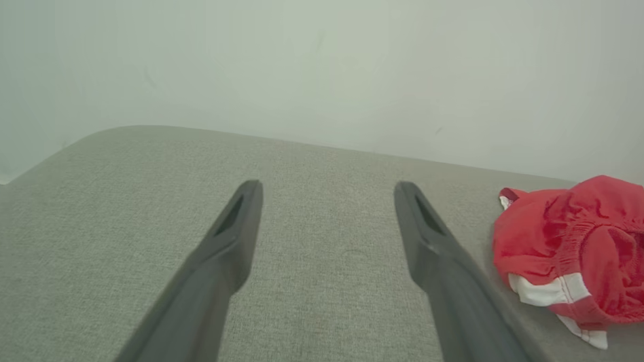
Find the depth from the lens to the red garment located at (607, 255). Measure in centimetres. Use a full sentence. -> In this image, the depth of the red garment located at (607, 255) is roughly 24.0 centimetres.
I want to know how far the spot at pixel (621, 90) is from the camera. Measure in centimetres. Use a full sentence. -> Seen from the camera, the spot at pixel (621, 90) lies at a depth of 65.4 centimetres.
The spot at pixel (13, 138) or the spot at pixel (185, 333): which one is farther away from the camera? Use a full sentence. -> Checking the spot at pixel (13, 138) against the spot at pixel (185, 333), the farther from the camera turns out to be the spot at pixel (13, 138).
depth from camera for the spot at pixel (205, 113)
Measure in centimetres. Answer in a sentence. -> The distance from the camera to the spot at pixel (205, 113) comes out to 67.4 centimetres.
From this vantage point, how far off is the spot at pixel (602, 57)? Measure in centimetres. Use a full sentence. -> The camera sees the spot at pixel (602, 57) at a depth of 62.7 centimetres.
